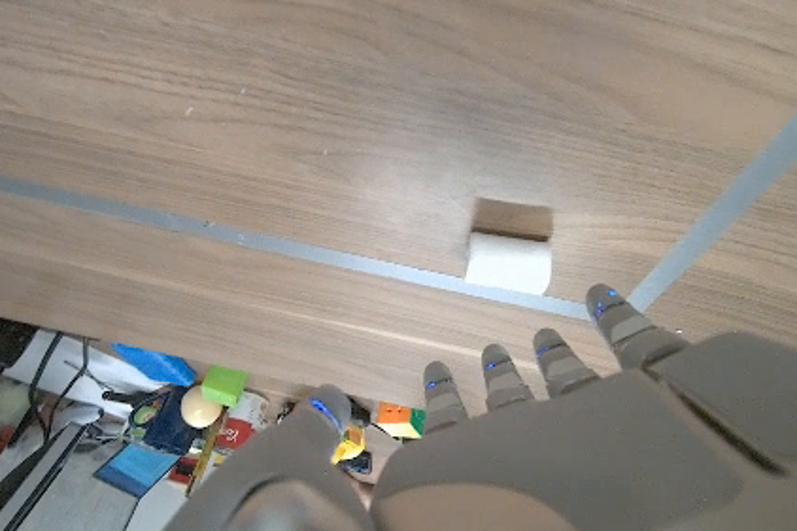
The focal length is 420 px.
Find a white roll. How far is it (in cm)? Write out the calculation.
Position in the image: (508, 265)
Endpoints: (468, 258), (551, 269)
Span in the image = sqrt((551 - 468)**2 + (269 - 258)**2) = 84 px
Real span ~ 5.3 cm
Depth = focal length * real span / span in the image = 420 * 5.3 / 84 = 26.5 cm
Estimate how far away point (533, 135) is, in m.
0.222
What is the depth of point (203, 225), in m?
0.329
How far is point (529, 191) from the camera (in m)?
0.250
